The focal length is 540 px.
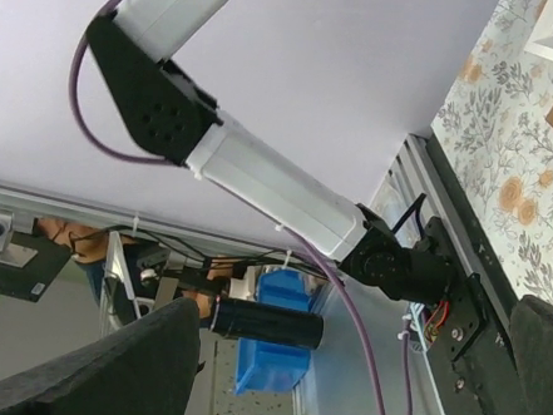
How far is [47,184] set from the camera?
92.7 cm

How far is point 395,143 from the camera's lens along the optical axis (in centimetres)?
88.5

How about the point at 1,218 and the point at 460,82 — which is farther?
the point at 1,218

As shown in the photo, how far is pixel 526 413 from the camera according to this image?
1.498 feet

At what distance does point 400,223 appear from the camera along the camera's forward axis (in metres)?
0.72

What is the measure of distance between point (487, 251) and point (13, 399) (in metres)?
0.57

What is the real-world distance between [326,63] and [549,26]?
0.33 metres

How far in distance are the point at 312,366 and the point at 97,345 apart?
976 mm

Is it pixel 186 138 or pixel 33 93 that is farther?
pixel 33 93

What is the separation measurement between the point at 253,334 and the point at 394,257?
0.50 metres

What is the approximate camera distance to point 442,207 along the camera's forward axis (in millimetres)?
699

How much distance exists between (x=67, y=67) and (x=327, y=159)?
40.0 centimetres

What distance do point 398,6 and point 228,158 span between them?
15.37 inches

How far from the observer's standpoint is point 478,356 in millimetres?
546

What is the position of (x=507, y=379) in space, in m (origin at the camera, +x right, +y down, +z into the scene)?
(0.224, 0.167, 0.493)

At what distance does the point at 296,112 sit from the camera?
33.46 inches

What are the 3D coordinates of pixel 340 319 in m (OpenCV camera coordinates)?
(0.117, 0.200, 0.961)

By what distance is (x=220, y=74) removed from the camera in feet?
2.67

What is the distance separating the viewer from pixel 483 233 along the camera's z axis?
0.60 metres

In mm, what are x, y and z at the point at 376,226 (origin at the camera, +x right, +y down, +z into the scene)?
(110, 20, 581)

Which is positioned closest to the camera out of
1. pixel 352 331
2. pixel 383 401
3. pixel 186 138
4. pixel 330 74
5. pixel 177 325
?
pixel 177 325

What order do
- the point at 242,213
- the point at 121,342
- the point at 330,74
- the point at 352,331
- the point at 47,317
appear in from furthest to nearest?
the point at 47,317, the point at 242,213, the point at 352,331, the point at 330,74, the point at 121,342

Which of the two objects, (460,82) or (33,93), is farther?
(33,93)
